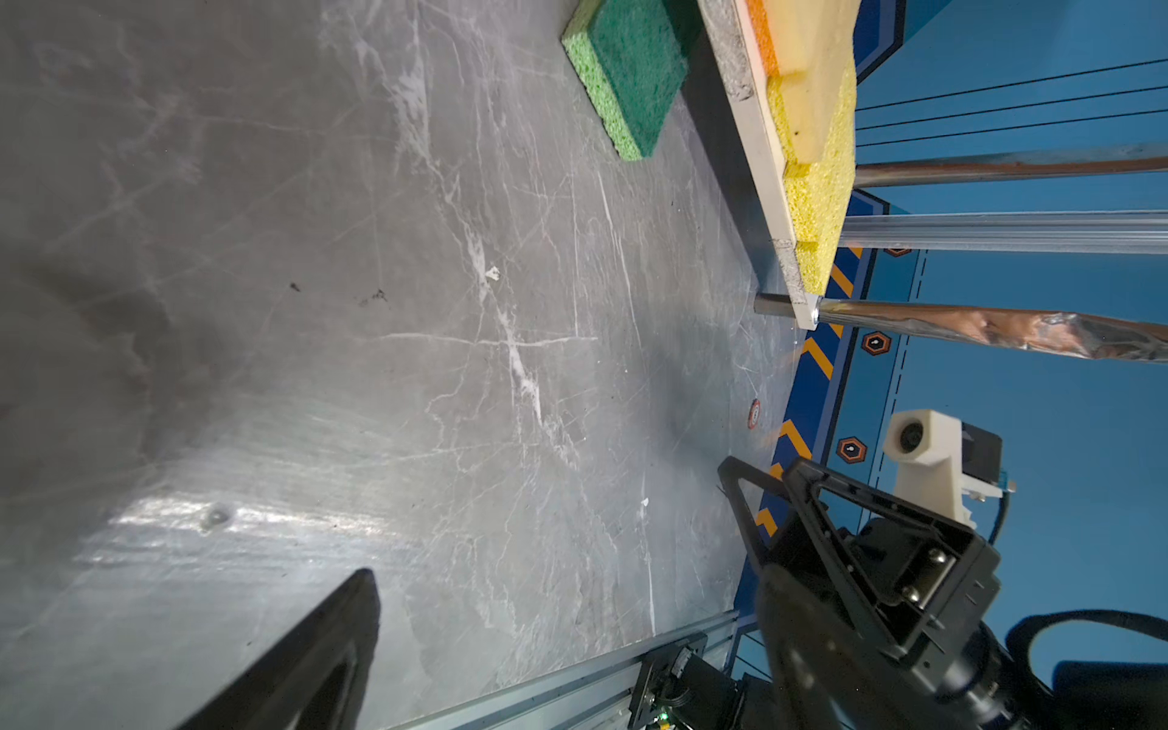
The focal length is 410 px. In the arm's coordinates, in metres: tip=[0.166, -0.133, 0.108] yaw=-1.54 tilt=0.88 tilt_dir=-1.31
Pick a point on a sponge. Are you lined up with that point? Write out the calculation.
Sponge: at (626, 39)
Spot straight below the gripper: (362, 449)
Error right in the picture ≈ 0.139 m
Error up in the picture ≈ 0.158 m
Picture right, in the arm's axes = (cos(yaw), sin(yaw)) = (cos(-1.54), sin(-1.54)) = (0.031, -1.000)
Picture up, in the arm's axes = (-sin(yaw), cos(yaw)) = (1.000, 0.031)
Move = error right × picture right + error up × picture up = 0.139 × (0.031, -1.000) + 0.158 × (1.000, 0.031) = (0.162, -0.134) m
New position = tip + move = (0.166, -0.133) + (0.162, -0.134) = (0.328, -0.267) m
Distance to move = √(0.162² + (-0.134)²) = 0.210 m
Lined up (within 0.02 m)? 0.210 ≥ 0.02, so no
